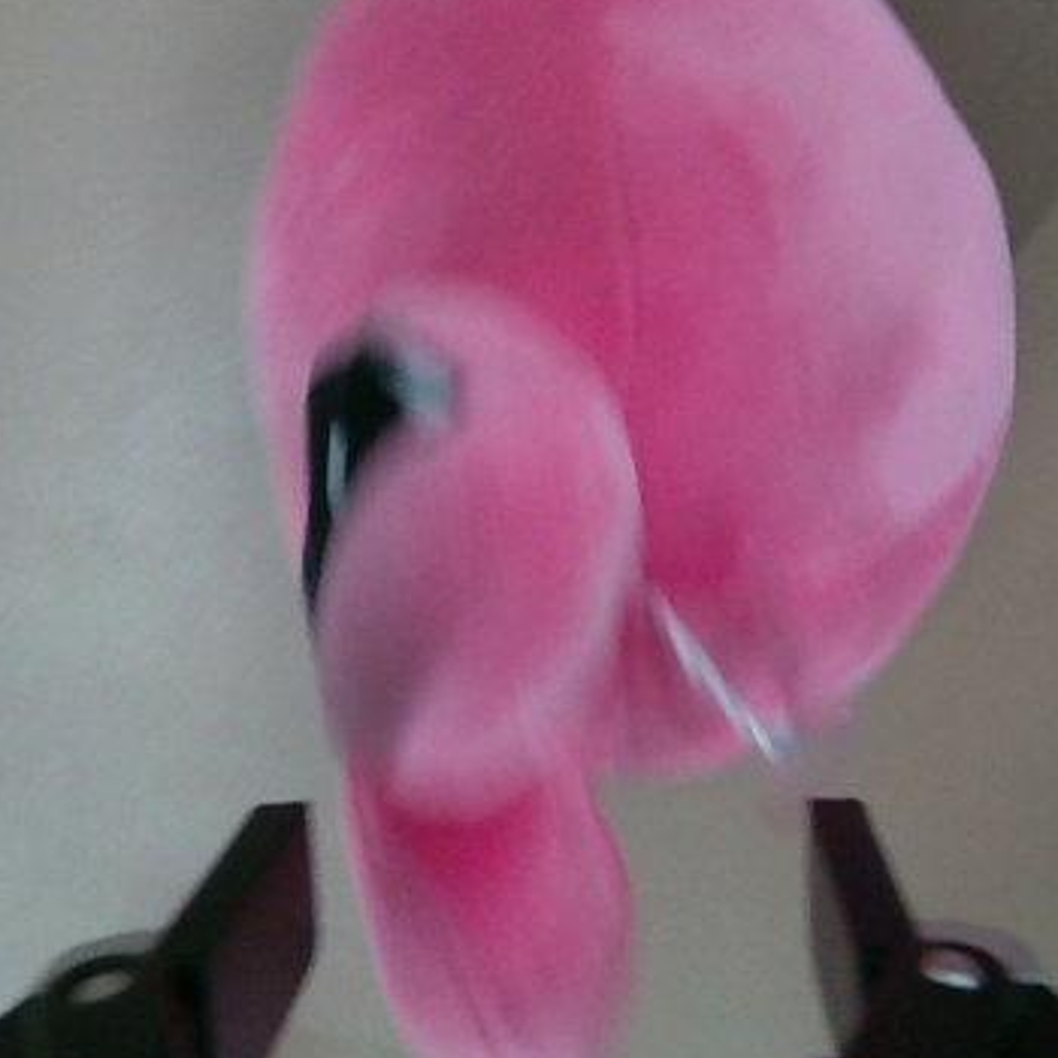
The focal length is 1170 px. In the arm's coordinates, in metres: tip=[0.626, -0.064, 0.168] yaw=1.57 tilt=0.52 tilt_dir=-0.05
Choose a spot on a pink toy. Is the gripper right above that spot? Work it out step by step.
Pink toy: pixel (633, 264)
Where the gripper would land: (564, 767)
Error right in the picture ~ 0.010 m
Error up in the picture ~ 0.057 m
Picture right, in the arm's axes = (cos(yaw), sin(yaw)) = (cos(1.57), sin(1.57)) = (0.001, 1.000)
Picture up, in the arm's axes = (-sin(yaw), cos(yaw)) = (-1.000, 0.001)
Move = error right * picture right + error up * picture up = 0.010 * (0.001, 1.000) + 0.057 * (-1.000, 0.001) = (-0.057, 0.010) m
Goal = tip + move = (0.626, -0.064) + (-0.057, 0.010) = (0.569, -0.054) m
Distance to move = sqrt((-0.057)**2 + 0.010**2) = 0.058 m
Lined up (within 0.02 m)? 0.058 >= 0.02, so no
